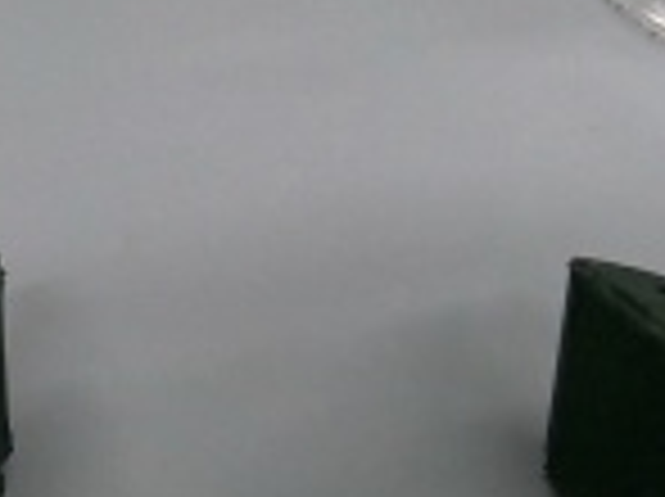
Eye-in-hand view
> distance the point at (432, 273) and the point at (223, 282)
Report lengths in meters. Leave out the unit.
0.038
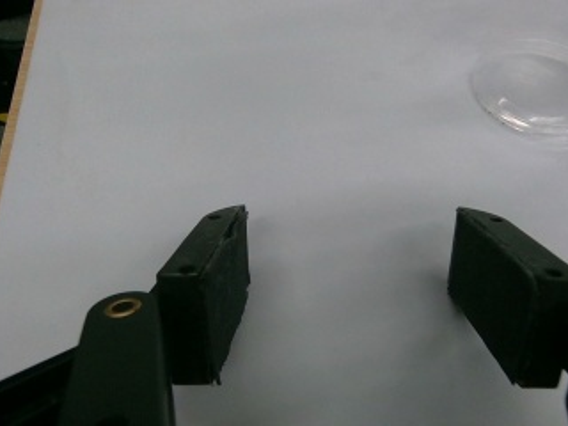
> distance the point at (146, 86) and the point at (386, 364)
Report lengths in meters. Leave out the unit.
0.184
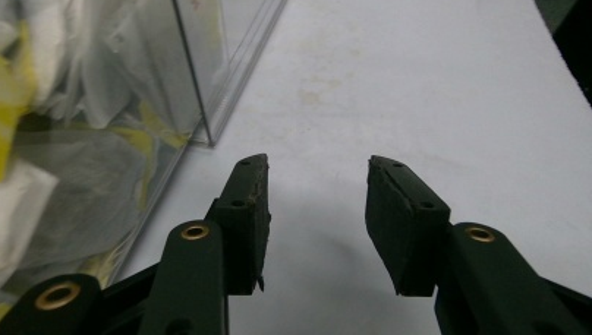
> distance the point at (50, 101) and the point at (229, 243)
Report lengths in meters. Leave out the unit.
0.056
